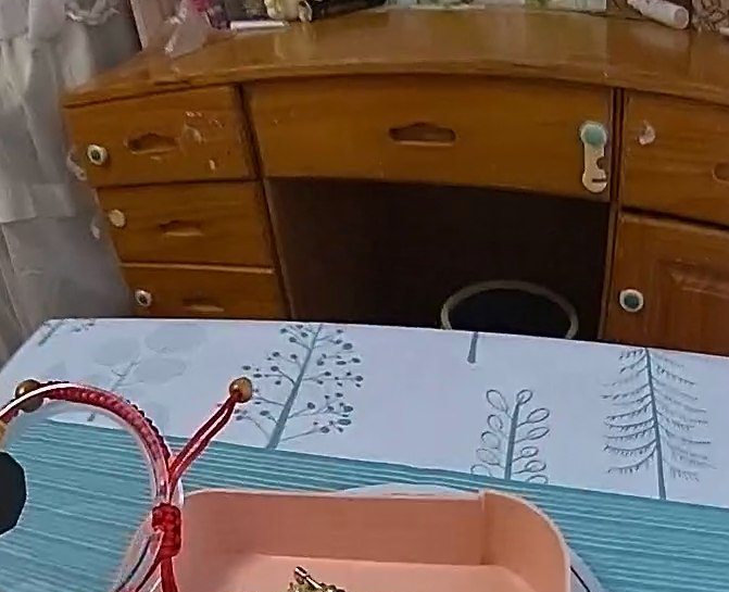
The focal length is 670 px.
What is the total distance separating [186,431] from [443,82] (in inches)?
23.41

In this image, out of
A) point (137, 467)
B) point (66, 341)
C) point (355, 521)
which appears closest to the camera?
point (355, 521)

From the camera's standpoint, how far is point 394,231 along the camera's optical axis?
3.322 ft

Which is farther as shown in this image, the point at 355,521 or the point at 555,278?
the point at 555,278

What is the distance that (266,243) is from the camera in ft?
3.431

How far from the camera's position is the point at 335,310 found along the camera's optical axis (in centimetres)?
117.8

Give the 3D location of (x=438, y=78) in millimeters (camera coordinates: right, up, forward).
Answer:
(94, 277, 811)

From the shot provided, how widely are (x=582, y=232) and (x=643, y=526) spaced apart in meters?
0.644

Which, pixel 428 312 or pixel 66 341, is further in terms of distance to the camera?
pixel 428 312

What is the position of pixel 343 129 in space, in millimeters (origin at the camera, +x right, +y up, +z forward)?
(-25, 229, 896)

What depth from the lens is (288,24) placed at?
1185mm

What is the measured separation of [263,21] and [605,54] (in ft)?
2.209

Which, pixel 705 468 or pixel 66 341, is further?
pixel 66 341

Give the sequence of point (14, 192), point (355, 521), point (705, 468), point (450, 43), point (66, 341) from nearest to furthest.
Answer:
1. point (355, 521)
2. point (705, 468)
3. point (66, 341)
4. point (450, 43)
5. point (14, 192)

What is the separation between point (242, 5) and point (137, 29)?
21.8 cm

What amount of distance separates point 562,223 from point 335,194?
0.331m

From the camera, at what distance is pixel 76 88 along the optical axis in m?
1.027

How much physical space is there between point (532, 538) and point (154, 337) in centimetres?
31.4

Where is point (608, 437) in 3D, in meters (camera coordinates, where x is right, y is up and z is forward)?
(0.133, -0.071, 0.340)

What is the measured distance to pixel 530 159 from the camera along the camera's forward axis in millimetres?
827

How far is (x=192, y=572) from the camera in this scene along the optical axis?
0.278m

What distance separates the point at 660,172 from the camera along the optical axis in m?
0.768

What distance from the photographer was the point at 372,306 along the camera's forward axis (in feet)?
3.865
